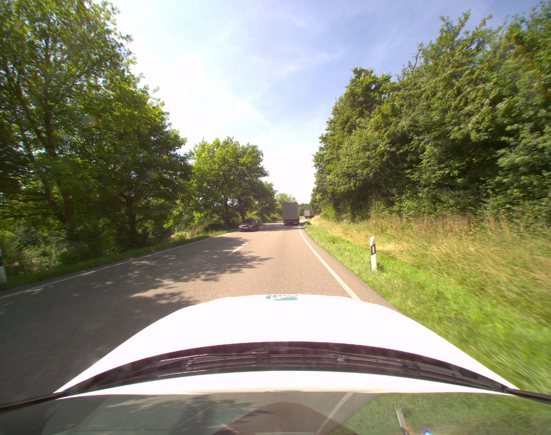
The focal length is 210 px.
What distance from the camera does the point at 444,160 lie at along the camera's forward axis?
853cm

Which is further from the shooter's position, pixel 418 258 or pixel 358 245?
pixel 358 245

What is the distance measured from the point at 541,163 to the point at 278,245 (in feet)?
31.5

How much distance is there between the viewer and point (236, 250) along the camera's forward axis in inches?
388

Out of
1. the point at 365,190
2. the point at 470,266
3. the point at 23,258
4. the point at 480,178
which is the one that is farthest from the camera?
the point at 23,258

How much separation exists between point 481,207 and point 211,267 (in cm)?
916

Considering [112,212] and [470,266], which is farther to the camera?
[112,212]

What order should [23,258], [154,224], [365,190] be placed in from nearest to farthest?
[154,224]
[365,190]
[23,258]

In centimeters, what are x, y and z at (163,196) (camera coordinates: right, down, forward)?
(-915, -152, 1632)

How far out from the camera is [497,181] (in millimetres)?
6466

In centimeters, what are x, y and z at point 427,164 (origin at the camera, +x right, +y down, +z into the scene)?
(631, -216, 877)

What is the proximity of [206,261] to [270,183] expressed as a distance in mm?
47403

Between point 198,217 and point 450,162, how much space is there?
2322cm

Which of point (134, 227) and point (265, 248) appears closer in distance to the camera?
point (265, 248)

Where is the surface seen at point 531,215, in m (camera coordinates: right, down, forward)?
(6.86, -0.02, 5.62)

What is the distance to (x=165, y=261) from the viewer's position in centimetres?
764

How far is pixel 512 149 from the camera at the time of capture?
5910mm

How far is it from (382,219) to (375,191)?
132 inches

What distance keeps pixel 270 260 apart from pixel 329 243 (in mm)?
4281

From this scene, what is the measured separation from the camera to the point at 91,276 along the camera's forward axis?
579 centimetres

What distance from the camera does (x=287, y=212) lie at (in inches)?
1371

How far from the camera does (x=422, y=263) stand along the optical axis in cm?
596

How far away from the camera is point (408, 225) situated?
1061 centimetres
